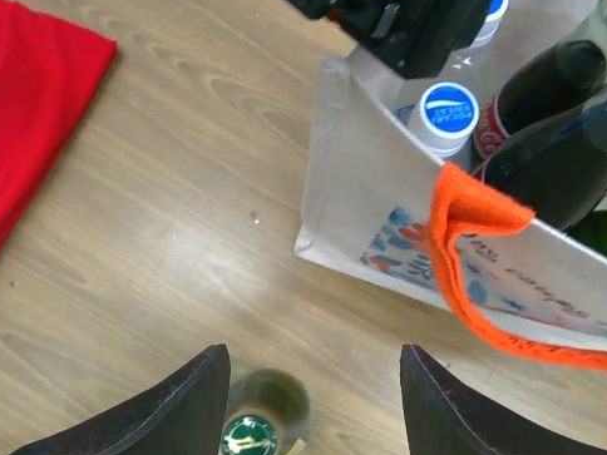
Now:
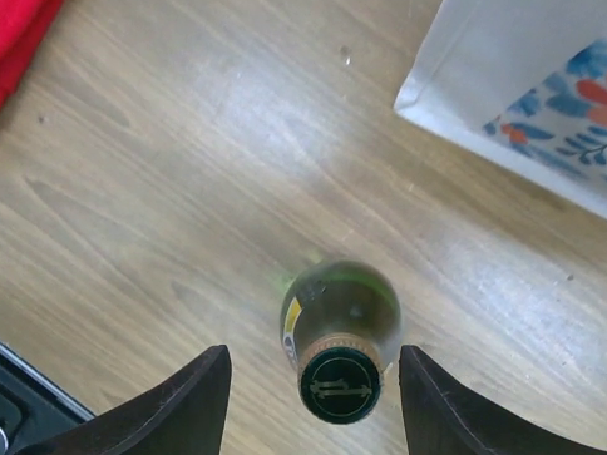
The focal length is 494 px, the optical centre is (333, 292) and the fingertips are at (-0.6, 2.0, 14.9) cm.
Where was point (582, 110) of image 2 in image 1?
[409, 245]
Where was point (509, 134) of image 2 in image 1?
[377, 263]
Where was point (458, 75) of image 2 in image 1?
[332, 227]
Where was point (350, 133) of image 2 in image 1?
[263, 273]
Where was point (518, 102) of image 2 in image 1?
[373, 242]
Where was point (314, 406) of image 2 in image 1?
out of view
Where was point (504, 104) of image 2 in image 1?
[366, 244]
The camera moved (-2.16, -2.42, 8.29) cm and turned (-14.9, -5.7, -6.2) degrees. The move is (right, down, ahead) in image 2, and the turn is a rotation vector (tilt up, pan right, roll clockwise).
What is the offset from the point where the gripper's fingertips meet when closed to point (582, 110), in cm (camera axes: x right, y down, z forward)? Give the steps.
Match in image 1: (409, 245)
Lens distortion: small
Without the rotation = (409, 245) rotated by (14.9, 5.7, 6.2) degrees = (479, 119)
Parallax in x = 479 − 582 = -103 px
Pixels from centre = 479 − 333 = 146 px
Depth = (focal length × move right − pixels from centre × move ahead) ÷ parallax = (494 × (-2.16) − 146 × 8.29) ÷ (-103) = (-1067.04 − 1210.34) ÷ (-103) = -2277.38 ÷ (-103) = 22.1 cm
Right of the camera ≈ 11.3 cm
Down from the camera ≈ -8.2 cm
Offset = (right, down, depth) − fingertips = (11.3, -8.2, 22.1) − (-0.6, 2.0, 14.9) = (11.9, -10.2, 7.2) cm
Would closing now pinch that exact spot? no
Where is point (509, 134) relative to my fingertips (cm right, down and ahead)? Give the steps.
Match in image 1: (377, 263)
Lens distortion: small
Without the rotation = (377, 263) rotated by (14.9, 5.7, 6.2) degrees = (441, 136)
Parallax in x = 441 − 509 = -68 px
Pixels from centre = 441 − 333 = 108 px
Depth = (focal length × move right − pixels from centre × move ahead) ÷ parallax = (494 × (-2.16) − 108 × 8.29) ÷ (-68) = (-1067.04 − 895.32) ÷ (-68) = -1962.36 ÷ (-68) = 28.9 cm
Right of the camera ≈ 10.4 cm
Down from the camera ≈ -9.3 cm
Offset = (right, down, depth) − fingertips = (10.4, -9.3, 28.9) − (-0.6, 2.0, 14.9) = (11.0, -11.3, 14.0) cm
Would closing now pinch that exact spot? no
